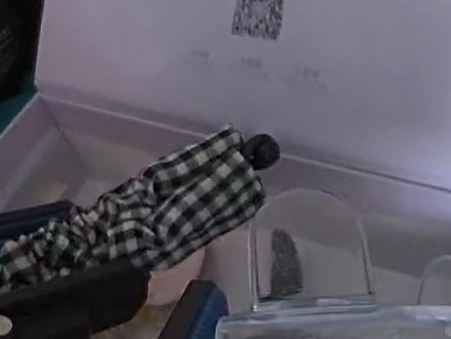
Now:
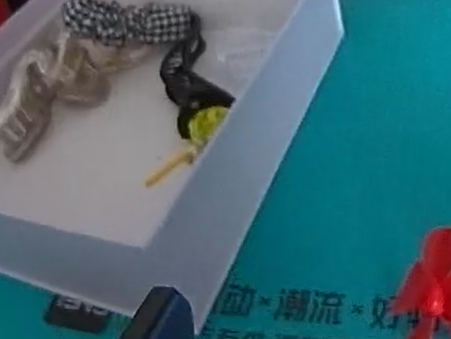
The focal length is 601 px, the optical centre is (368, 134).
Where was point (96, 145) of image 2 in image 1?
out of view
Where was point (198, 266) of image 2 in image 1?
out of view
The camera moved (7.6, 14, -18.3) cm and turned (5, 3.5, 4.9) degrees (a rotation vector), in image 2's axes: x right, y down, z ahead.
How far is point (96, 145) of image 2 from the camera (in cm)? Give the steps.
Same point in image 1: out of view, so can't triangulate
Depth by eye ≈ 33.0 cm
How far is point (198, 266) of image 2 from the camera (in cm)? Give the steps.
Same point in image 1: out of view, so can't triangulate
Depth by eye ≈ 23.5 cm
